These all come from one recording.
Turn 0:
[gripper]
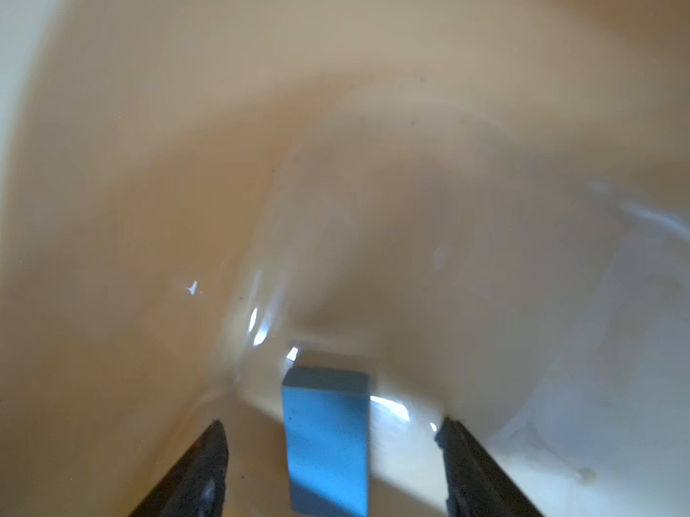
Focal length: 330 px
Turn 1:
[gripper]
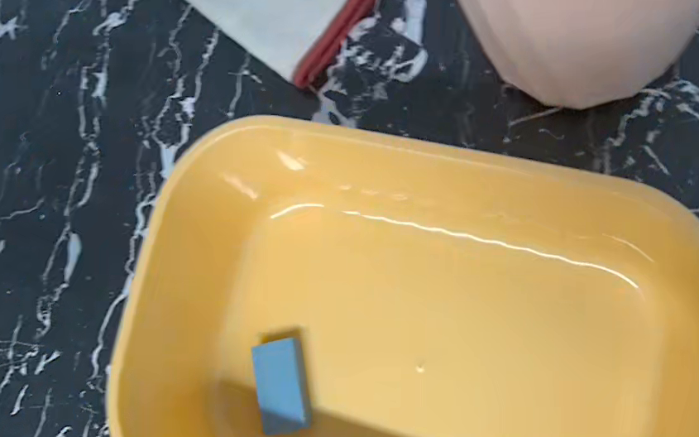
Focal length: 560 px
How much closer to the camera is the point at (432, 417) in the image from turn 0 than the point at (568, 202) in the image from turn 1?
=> 0.126 m.
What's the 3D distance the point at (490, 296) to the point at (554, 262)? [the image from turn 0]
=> 0.016 m.
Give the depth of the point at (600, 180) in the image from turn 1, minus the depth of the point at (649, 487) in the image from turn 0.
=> 0.109 m.
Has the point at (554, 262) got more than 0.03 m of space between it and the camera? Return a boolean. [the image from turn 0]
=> True
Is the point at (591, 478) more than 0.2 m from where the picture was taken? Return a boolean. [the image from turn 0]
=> False
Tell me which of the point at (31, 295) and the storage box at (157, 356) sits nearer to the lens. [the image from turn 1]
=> The storage box at (157, 356).
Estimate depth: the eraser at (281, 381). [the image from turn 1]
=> 0.281 m.
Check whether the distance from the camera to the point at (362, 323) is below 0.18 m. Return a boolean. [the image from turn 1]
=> False
